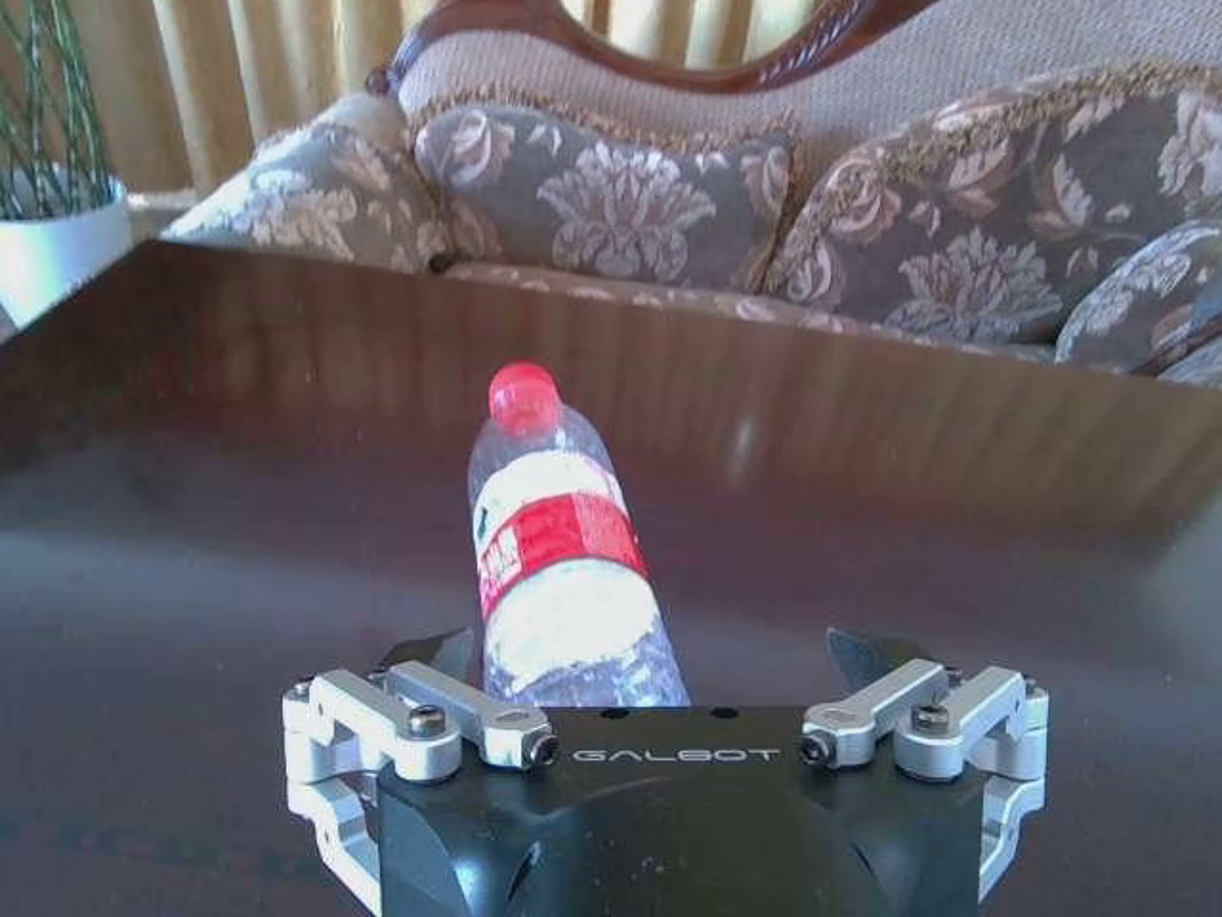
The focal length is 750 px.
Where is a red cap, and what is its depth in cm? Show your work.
Pixel: (524, 400)
Edges: (489, 399), (558, 399)
Span in the image = 558 - 489 = 69 px
True span ~ 3.1 cm
Distance from the camera = focal length * true span / span in the image = 750 * 3.1 / 69 = 33.7 cm
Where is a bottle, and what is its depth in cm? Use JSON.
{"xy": [575, 631], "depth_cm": 22.6}
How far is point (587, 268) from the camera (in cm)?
138.7
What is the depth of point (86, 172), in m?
1.58
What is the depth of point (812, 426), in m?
0.42
